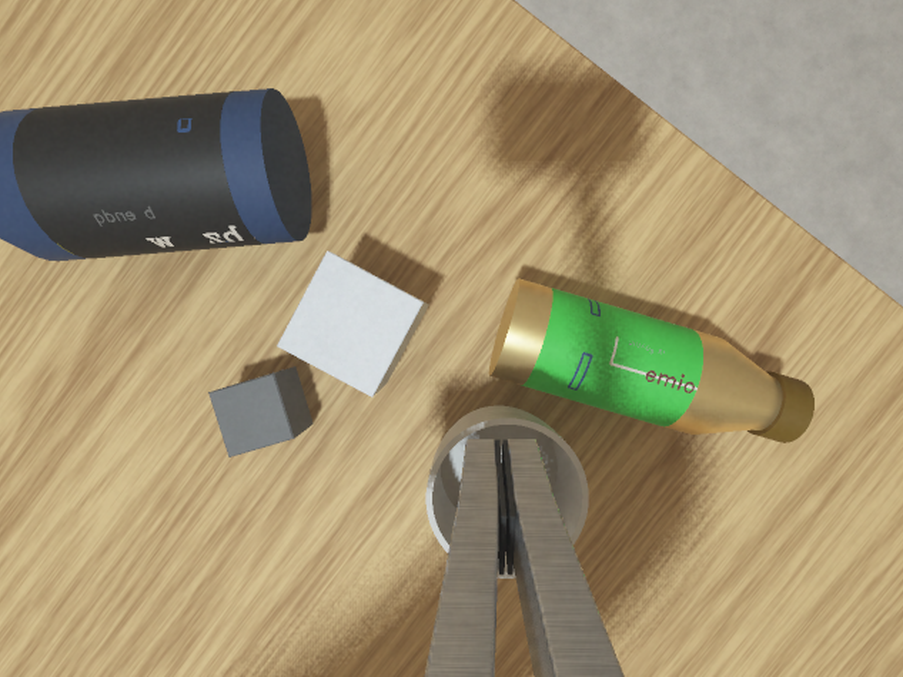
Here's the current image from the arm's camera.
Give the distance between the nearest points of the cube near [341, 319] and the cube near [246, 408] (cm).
1.4 centimetres
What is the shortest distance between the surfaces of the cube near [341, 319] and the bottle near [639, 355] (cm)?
3.7 centimetres
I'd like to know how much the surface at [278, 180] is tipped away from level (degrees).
90 degrees
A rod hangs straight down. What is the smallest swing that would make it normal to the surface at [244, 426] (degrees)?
0 degrees
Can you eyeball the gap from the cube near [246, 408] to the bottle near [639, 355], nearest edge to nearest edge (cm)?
9.1 centimetres
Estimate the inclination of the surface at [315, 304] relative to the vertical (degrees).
90 degrees
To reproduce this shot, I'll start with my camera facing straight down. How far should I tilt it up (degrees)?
3 degrees
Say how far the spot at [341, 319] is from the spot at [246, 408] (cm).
6.2 centimetres
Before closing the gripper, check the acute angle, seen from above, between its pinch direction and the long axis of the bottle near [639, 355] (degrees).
17 degrees
